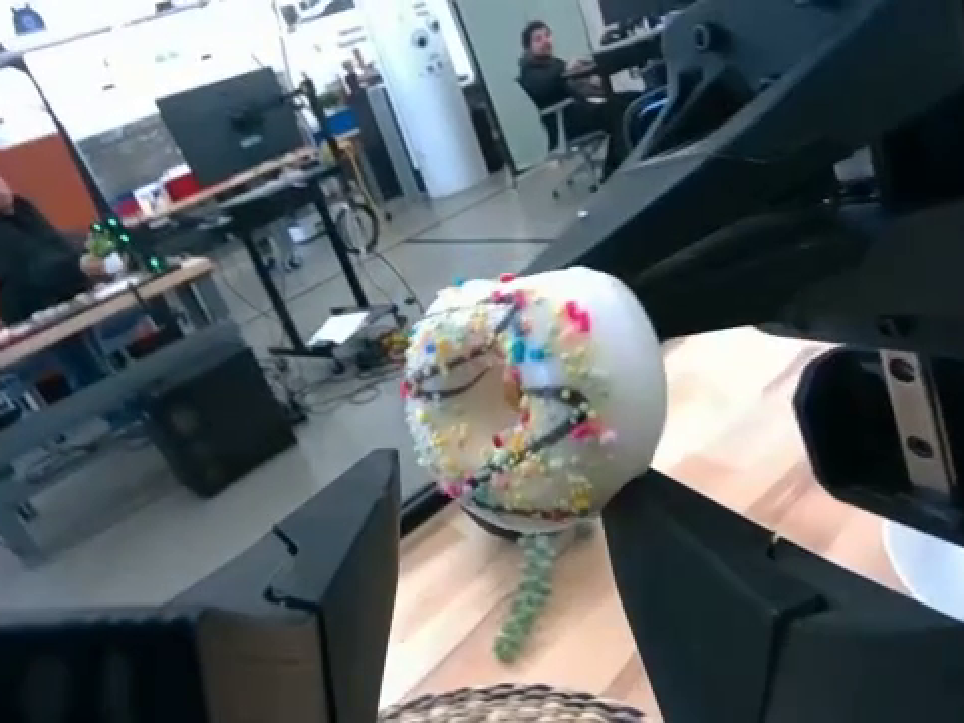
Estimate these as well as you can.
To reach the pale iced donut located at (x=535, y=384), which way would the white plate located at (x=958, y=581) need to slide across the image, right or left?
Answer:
left
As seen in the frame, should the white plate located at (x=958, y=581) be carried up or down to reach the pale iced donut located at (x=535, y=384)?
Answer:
up
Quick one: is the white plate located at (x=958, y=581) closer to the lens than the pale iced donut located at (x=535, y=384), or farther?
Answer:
farther
